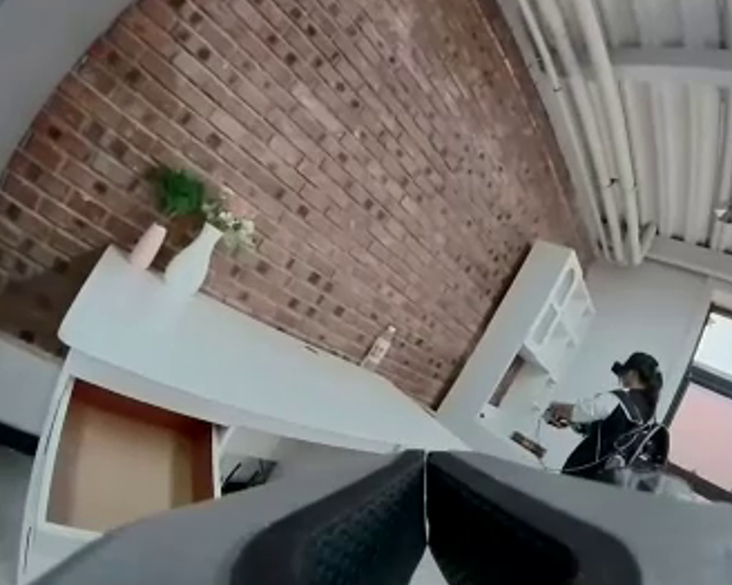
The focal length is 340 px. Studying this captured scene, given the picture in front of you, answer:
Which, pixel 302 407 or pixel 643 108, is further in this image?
pixel 643 108

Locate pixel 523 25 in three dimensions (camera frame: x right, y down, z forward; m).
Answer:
(0.743, -1.362, 1.316)

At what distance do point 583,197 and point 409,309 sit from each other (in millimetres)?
1763

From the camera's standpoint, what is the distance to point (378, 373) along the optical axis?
1.658 meters

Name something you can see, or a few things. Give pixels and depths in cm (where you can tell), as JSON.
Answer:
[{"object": "brick wall", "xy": [335, 101], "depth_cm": 110.3}, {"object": "open drawer", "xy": [121, 458]}, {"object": "desktop", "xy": [226, 358], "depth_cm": 74.6}]

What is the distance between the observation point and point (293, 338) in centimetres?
131.0

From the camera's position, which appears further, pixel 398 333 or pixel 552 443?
pixel 552 443

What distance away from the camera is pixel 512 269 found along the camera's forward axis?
204.3cm

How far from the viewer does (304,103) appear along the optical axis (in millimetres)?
1052

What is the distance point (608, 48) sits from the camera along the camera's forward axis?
1.349 metres

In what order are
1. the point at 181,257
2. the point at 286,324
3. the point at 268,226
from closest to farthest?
the point at 181,257, the point at 268,226, the point at 286,324

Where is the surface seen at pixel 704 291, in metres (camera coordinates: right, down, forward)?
(2.898, 0.003, 2.067)

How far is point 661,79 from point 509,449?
210.9 centimetres

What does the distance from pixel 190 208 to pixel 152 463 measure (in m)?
0.625

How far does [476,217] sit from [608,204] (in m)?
1.243

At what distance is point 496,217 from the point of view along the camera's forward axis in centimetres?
179.1

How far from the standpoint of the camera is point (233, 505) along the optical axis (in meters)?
0.074

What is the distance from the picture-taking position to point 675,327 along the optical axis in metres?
2.140
